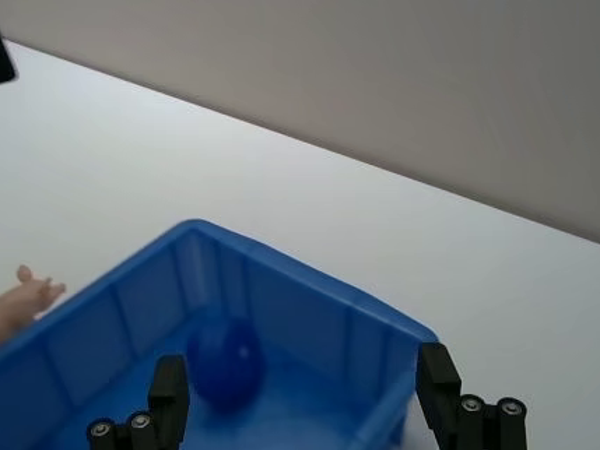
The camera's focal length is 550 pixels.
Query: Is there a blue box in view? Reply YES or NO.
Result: YES.
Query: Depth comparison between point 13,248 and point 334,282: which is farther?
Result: Point 13,248.
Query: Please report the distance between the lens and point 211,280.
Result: 36.4 centimeters.
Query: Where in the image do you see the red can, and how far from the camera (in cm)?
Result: Not in the image.
